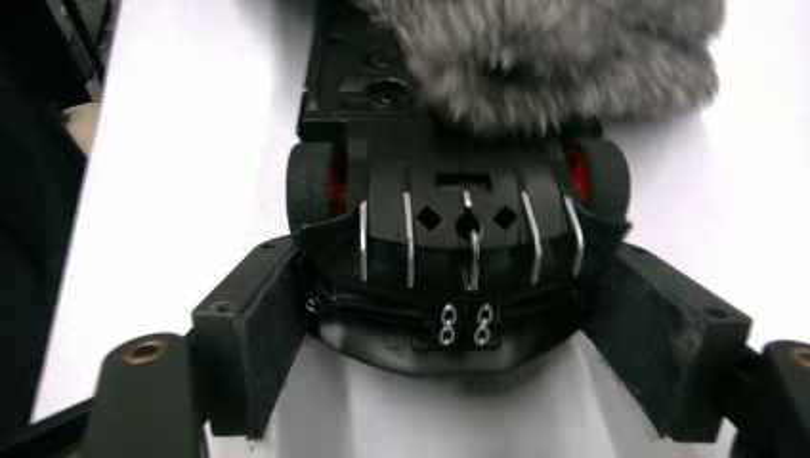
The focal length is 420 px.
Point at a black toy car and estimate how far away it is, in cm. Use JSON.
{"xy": [457, 229], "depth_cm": 7.0}
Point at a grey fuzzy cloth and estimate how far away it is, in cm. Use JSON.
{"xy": [522, 63], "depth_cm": 7.3}
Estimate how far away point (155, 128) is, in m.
0.13
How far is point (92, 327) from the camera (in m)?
0.10
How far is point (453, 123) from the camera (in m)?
0.08
